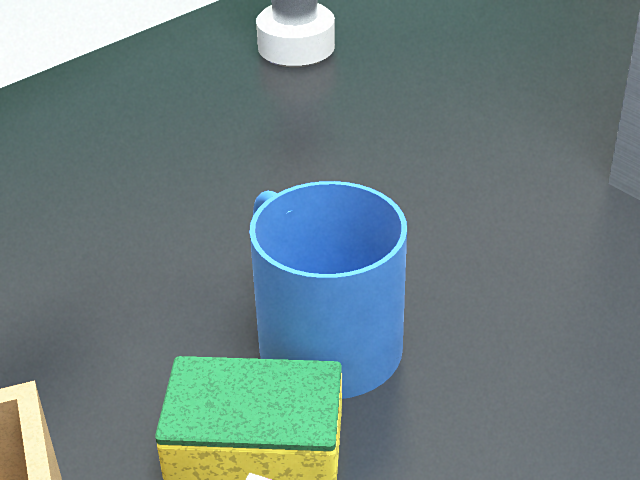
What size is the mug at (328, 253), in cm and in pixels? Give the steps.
Actual size ≈ 10.7 cm
Opposite edges: (328, 181), (328, 360)
Apparent size = 360 − 181 = 179 px
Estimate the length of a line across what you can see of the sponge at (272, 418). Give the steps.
Actual size ≈ 9.6 cm
Opposite edges: (159, 418), (340, 418)
Apparent size = 340 − 159 = 181 px
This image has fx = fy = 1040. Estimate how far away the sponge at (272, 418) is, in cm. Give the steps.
Distance from the camera = focal length × actual size ÷ apparent size = 1040 × 9.6 ÷ 181 = 55.2 cm
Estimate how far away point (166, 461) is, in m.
0.55
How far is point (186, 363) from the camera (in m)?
0.58
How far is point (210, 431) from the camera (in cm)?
54.3
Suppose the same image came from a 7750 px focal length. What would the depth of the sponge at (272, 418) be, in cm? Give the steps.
Distance from the camera = focal length × actual size ÷ apparent size = 7750 × 9.6 ÷ 181 = 411.0 cm
